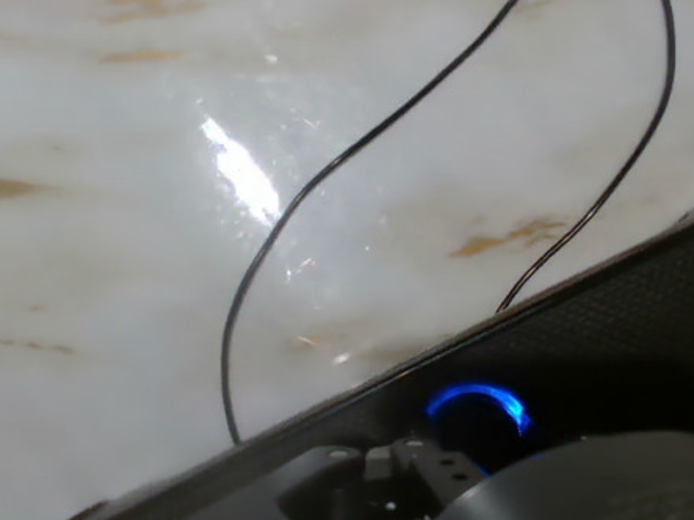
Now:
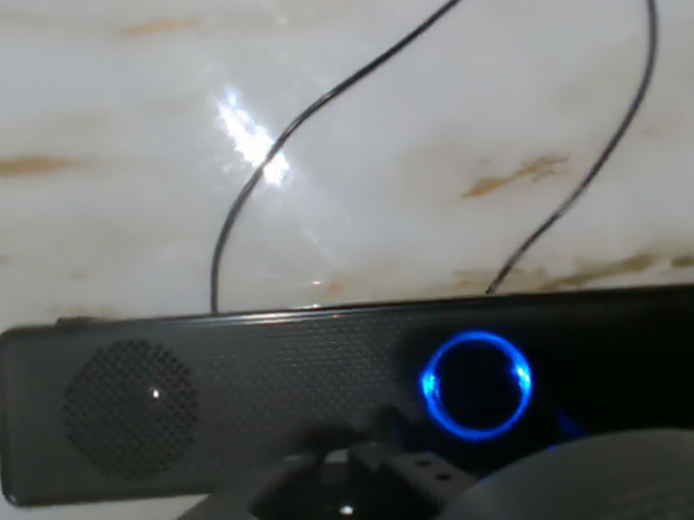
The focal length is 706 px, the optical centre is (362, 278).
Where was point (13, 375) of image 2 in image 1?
moved
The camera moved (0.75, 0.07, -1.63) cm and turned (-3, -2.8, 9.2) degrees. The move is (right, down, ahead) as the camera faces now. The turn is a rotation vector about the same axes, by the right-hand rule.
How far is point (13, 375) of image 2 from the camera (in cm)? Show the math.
Match in image 1: it moved, so can't triangulate
Estimated depth ≈ 23.3 cm
